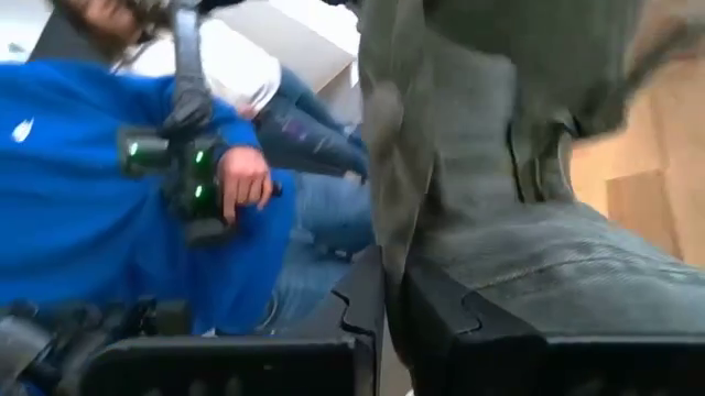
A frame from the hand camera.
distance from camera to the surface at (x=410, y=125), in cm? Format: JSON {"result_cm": 9.7}
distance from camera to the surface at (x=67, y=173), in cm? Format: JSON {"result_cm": 58.1}
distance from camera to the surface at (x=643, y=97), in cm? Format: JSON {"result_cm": 29.4}
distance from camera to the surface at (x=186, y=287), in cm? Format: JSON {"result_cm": 68.7}
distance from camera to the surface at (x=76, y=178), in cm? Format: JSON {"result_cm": 58.9}
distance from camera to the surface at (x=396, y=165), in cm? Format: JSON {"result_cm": 9.8}
